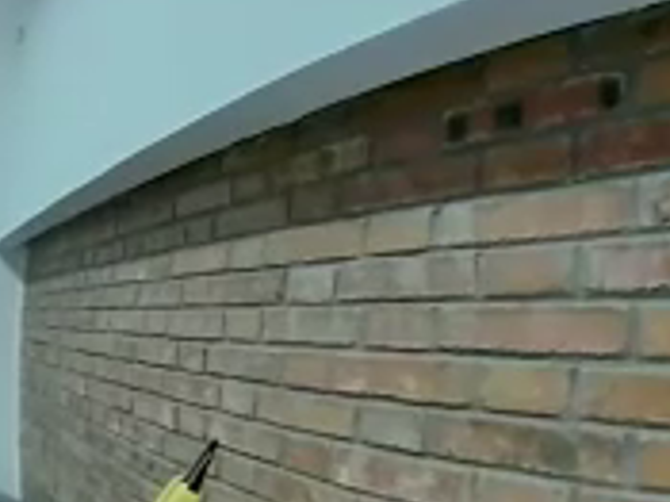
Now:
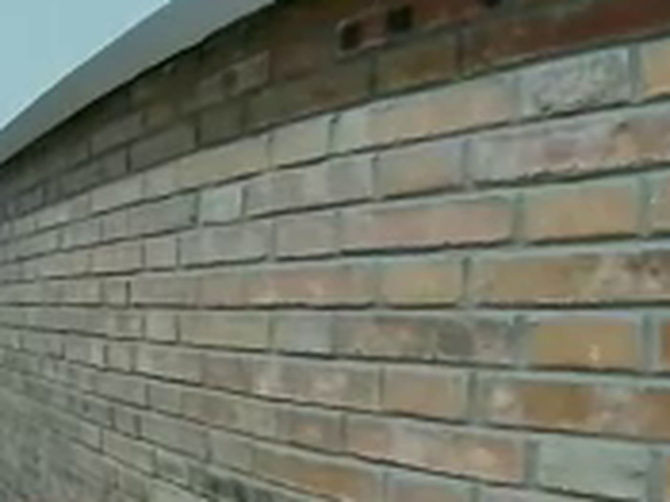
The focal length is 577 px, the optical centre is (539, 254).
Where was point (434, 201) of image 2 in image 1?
[541, 305]
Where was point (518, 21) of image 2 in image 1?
[637, 125]
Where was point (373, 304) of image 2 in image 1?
[469, 405]
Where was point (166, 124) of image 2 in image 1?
[257, 196]
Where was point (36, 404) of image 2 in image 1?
[97, 454]
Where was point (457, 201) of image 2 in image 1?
[566, 308]
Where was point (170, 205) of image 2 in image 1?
[256, 277]
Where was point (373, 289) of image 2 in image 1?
[470, 389]
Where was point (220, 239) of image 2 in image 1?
[307, 319]
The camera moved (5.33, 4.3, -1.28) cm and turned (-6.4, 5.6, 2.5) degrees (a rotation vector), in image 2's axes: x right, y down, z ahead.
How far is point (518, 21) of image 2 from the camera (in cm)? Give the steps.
Match in image 1: (637, 125)
Lens distortion: too large to triangulate
Estimated depth ≈ 52.8 cm
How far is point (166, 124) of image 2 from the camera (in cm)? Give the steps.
Match in image 1: (257, 196)
Lens distortion: too large to triangulate
Estimated depth ≈ 81.2 cm
